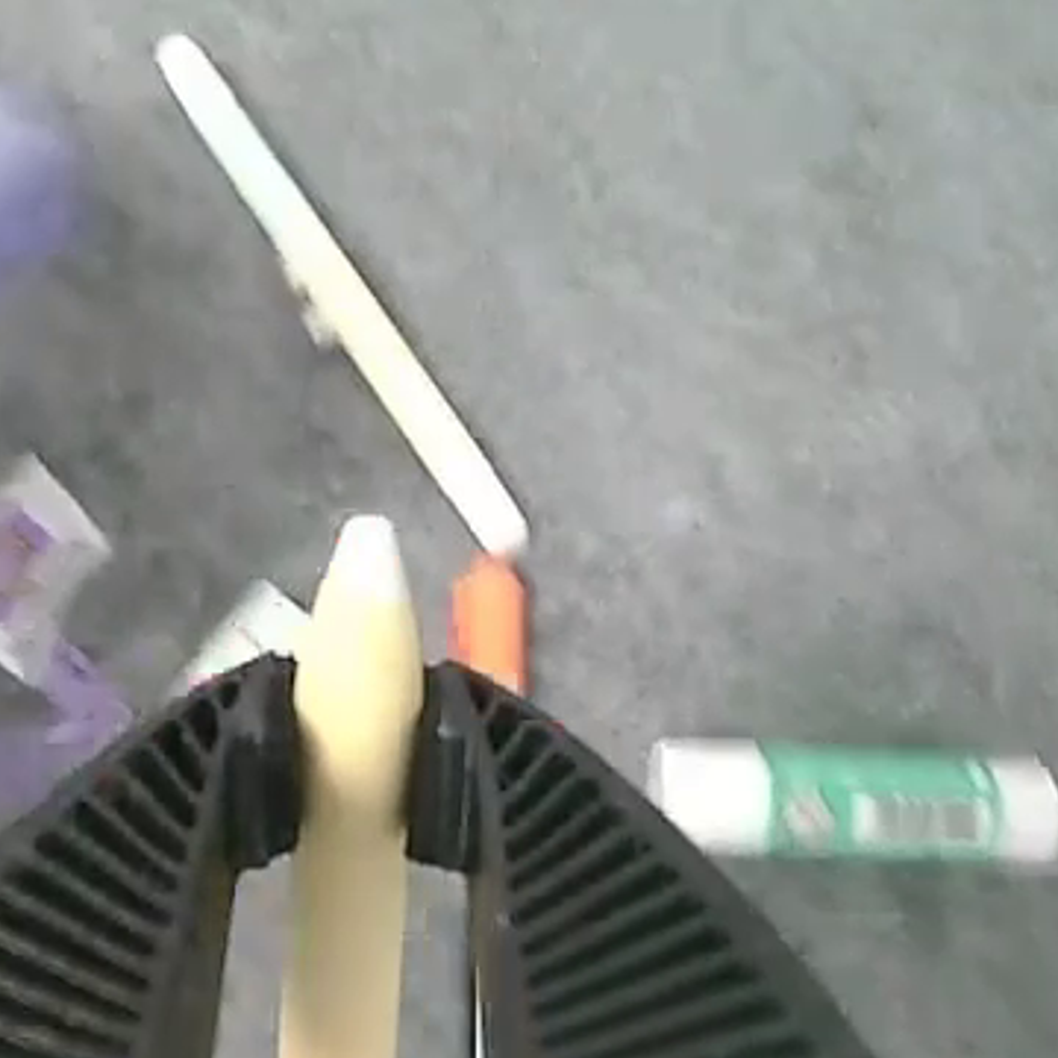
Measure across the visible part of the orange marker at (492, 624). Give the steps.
True span ~ 1.7 cm
Opposite edges: (451, 624), (530, 624)
Apparent span = 530 - 451 = 79 px
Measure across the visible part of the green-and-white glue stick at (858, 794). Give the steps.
True span ~ 2.2 cm
Opposite edges: (856, 855), (860, 747)
Apparent span = sqrt((860 - 856)**2 + (855 - 747)**2) = 108 px
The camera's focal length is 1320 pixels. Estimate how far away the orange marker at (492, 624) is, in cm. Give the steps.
Depth = focal length * true span / apparent span = 1320 * 1.7 / 79 = 28.4 cm
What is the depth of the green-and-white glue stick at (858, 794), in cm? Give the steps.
Depth = focal length * true span / apparent span = 1320 * 2.2 / 108 = 26.9 cm
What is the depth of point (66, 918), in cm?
9.2
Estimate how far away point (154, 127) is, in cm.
32.7
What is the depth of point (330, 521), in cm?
30.0
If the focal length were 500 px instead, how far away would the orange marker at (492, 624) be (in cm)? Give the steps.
Depth = focal length * true span / apparent span = 500 * 1.7 / 79 = 10.8 cm
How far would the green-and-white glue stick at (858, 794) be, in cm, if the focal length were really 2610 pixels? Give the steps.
Depth = focal length * true span / apparent span = 2610 * 2.2 / 108 = 53.2 cm
